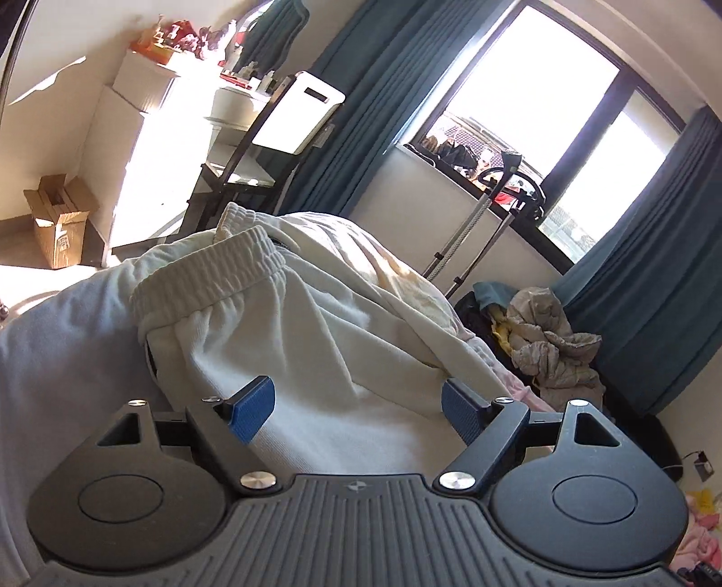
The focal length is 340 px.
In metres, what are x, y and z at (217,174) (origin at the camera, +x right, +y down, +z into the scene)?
(-0.567, -0.517, 1.217)

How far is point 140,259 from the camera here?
11.64 inches

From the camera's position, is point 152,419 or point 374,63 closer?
point 152,419

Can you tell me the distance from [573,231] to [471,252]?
0.66 m

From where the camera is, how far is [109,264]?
1.03m

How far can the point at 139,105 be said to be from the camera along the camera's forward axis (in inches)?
29.44

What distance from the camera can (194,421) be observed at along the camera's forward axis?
0.08 meters

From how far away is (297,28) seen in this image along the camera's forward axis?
1246 mm

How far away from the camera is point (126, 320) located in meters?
0.24

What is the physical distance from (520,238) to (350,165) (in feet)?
3.33

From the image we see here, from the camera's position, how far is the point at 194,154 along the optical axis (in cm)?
102.6

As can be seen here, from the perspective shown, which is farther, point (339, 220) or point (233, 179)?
point (233, 179)

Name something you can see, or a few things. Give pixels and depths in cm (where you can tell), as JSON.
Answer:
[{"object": "pale grey cloth", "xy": [58, 361]}, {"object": "desk", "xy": [232, 108], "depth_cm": 101.4}, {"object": "cardboard box", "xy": [58, 221]}]

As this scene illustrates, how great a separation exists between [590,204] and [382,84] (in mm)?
1366

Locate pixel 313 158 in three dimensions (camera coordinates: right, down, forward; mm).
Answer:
(-256, -830, 1823)

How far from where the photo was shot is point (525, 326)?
132.9 cm

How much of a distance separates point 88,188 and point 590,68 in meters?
2.64

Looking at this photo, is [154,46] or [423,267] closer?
[154,46]
